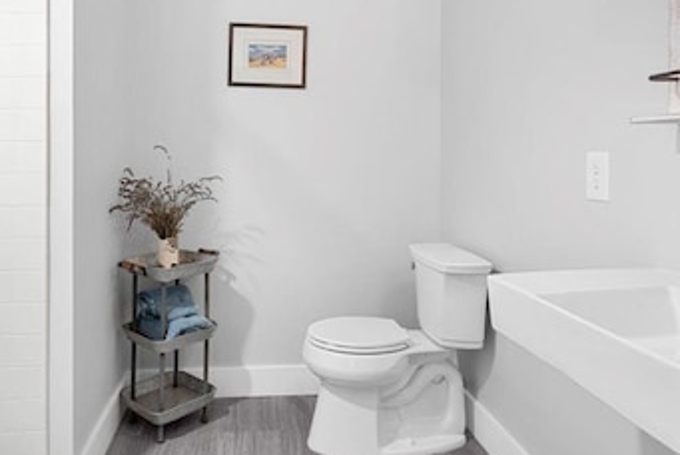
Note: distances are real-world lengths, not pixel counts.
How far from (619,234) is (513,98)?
2.30 ft

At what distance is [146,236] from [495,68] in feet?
5.56

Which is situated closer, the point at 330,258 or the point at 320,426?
the point at 320,426

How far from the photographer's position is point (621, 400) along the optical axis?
3.18 feet

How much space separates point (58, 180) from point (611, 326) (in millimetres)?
1563

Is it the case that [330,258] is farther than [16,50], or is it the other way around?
[330,258]

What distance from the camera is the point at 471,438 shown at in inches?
96.4

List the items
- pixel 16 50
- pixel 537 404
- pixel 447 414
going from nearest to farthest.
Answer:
pixel 16 50, pixel 537 404, pixel 447 414

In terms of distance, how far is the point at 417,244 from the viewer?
8.67 ft

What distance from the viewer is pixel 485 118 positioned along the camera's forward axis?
227 cm

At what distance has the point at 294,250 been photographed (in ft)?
8.74

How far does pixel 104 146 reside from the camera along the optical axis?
80.1 inches

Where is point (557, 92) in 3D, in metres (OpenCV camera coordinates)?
(0.68, -0.44, 1.78)

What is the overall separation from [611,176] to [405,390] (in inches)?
48.4

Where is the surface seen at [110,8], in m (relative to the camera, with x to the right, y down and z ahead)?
(-0.93, -0.89, 2.04)

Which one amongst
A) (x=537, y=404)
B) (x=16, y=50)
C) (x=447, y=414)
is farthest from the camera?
(x=447, y=414)

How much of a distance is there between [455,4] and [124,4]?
1.51m

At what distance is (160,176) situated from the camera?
2.49 m

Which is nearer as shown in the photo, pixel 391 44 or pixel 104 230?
pixel 104 230

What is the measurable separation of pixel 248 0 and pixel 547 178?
5.09ft

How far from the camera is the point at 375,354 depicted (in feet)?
7.00

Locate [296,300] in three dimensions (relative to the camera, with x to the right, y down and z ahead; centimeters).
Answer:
(-23, 34, 270)

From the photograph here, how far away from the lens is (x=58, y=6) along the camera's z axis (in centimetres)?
158
